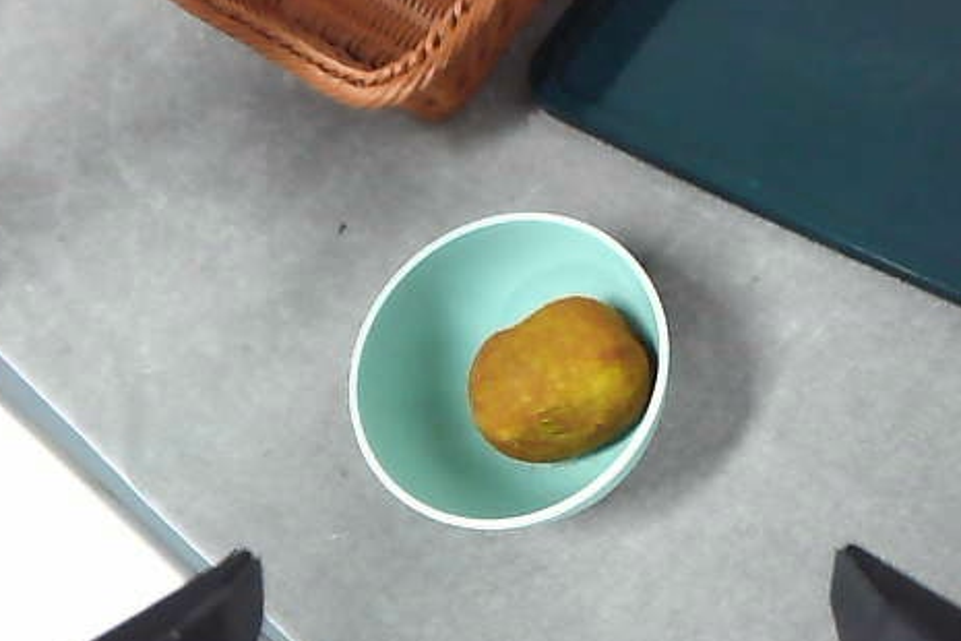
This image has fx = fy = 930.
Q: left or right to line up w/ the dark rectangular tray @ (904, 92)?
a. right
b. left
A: a
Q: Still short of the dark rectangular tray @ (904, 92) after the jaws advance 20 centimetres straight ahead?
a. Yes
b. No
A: a
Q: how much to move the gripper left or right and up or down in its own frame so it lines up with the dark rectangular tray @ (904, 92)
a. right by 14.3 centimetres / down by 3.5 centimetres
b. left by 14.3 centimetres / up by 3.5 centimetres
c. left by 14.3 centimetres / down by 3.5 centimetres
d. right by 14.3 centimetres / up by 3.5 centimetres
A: d
